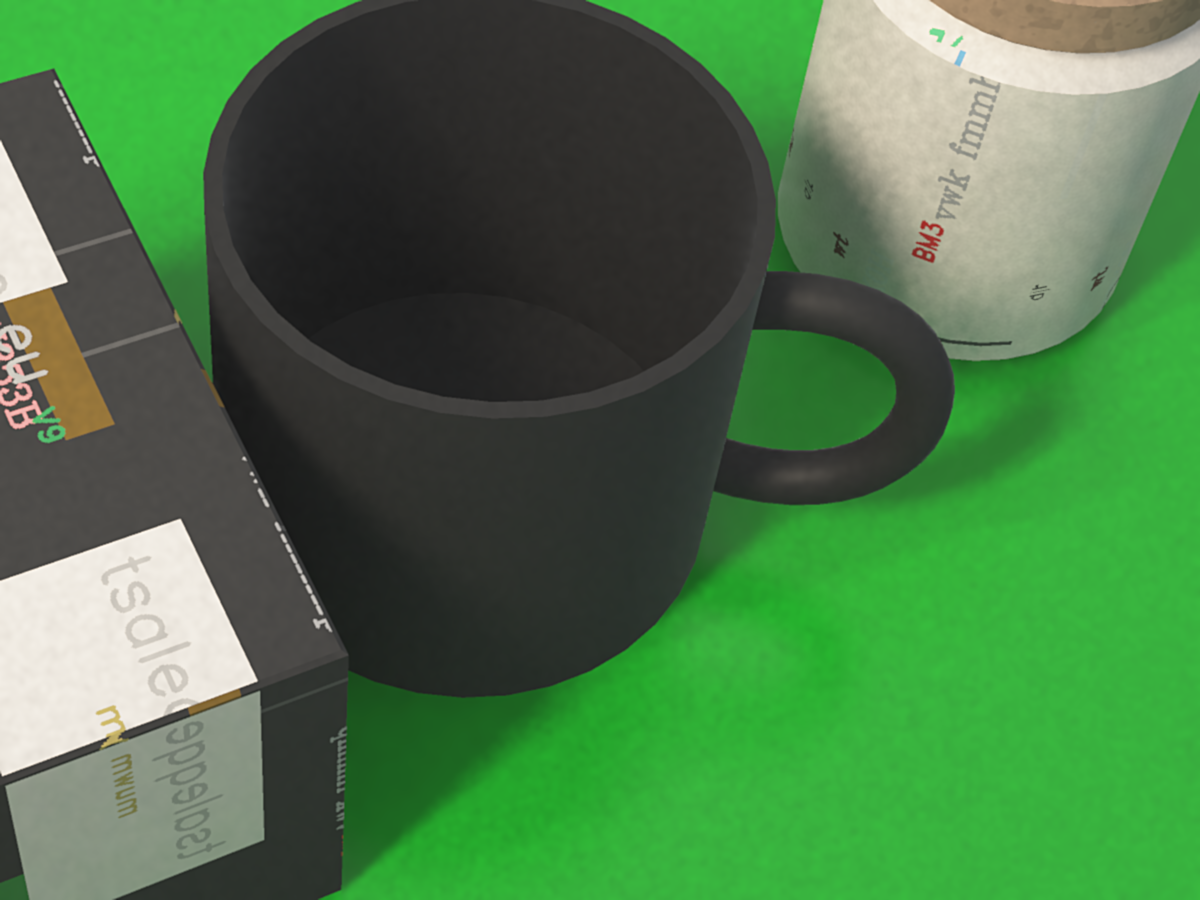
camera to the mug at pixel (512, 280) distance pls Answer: around 477 mm
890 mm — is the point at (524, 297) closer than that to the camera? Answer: yes
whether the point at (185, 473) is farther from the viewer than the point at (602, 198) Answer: no
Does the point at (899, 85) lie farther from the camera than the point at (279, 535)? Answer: yes
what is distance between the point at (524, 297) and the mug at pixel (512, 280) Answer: around 5 mm
